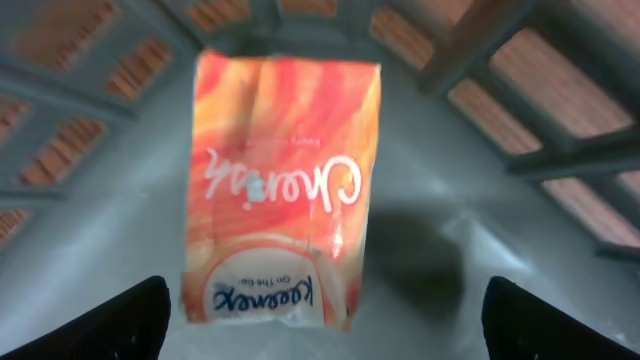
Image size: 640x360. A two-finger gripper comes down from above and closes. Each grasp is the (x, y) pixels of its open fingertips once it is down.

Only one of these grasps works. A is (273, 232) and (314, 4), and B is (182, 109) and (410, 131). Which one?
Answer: B

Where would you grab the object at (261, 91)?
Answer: [[181, 180], [400, 198]]

